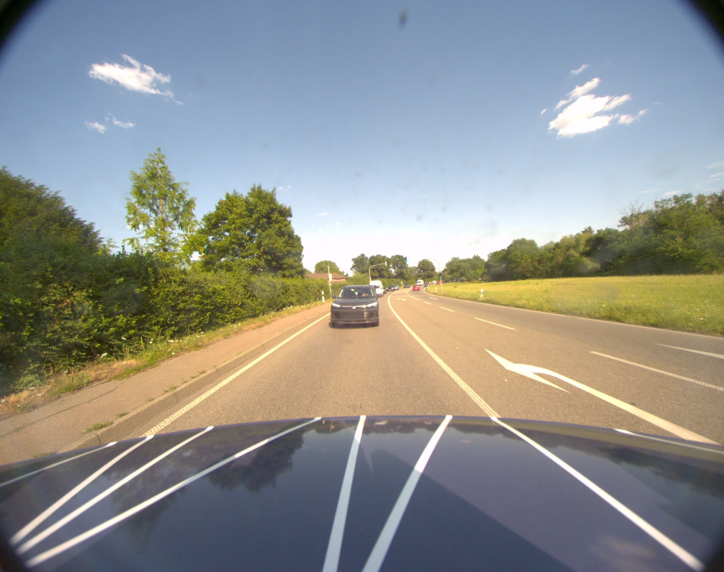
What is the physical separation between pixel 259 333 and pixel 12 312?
5694 millimetres

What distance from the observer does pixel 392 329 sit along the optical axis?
9.86 m

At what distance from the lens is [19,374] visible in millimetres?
3975

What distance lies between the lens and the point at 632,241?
48.2m

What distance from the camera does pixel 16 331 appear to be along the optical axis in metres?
3.90

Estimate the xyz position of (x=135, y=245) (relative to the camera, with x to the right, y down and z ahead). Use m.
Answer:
(-11.58, -2.22, 12.93)

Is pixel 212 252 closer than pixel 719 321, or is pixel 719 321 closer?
pixel 719 321

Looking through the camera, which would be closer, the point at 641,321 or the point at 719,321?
the point at 719,321

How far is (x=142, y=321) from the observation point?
597 centimetres

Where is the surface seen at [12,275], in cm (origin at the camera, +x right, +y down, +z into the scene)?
(-577, -22, 418)

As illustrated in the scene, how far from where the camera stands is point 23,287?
13.4 feet

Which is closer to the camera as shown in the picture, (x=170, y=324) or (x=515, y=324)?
(x=170, y=324)

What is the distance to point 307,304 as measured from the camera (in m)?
20.4

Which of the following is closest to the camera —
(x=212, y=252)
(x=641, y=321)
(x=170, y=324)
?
(x=170, y=324)

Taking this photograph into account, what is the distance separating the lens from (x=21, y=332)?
3.94 meters

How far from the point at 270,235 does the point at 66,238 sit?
10.7 metres

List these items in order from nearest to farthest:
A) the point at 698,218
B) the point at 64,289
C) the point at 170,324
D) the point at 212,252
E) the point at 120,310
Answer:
the point at 64,289, the point at 120,310, the point at 170,324, the point at 212,252, the point at 698,218

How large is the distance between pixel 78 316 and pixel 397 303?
66.5 feet

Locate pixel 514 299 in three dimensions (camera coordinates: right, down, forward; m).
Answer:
(11.06, 0.81, 18.68)

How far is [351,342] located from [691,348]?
806 cm

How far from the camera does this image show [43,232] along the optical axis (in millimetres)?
10646

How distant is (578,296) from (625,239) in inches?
2580

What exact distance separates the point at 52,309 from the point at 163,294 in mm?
2384
